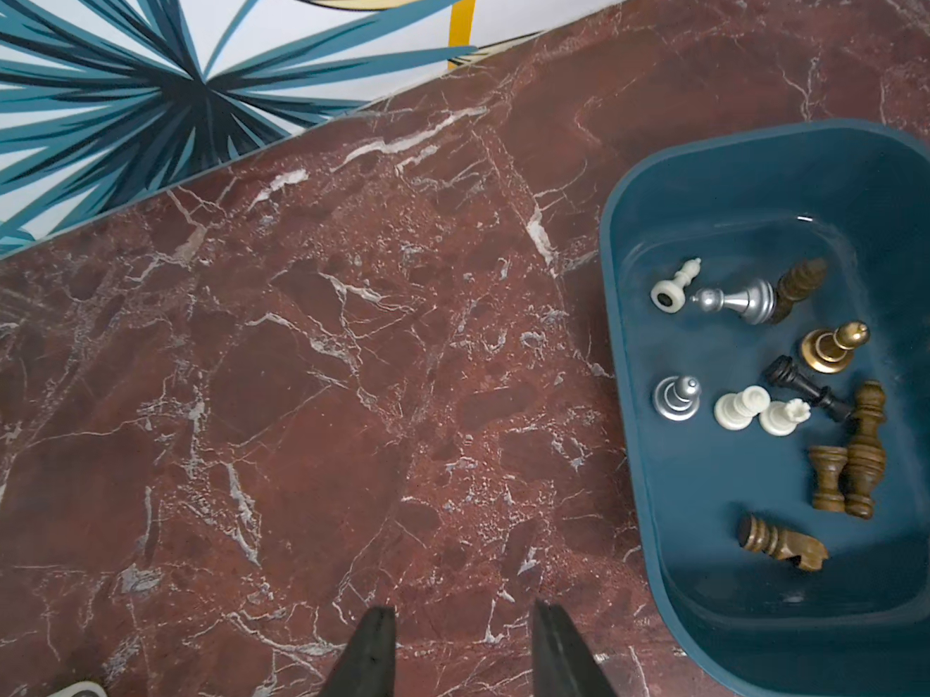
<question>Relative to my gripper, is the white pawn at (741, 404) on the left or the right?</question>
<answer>Right, that's it.</answer>
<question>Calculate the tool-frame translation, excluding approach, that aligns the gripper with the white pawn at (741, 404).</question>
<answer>Shift 0.153m to the right and 0.051m down.</answer>
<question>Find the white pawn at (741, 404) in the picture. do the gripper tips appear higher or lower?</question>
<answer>The gripper tips are lower in the picture.</answer>
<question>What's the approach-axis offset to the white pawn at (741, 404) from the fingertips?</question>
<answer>Approx. 0.158m.</answer>
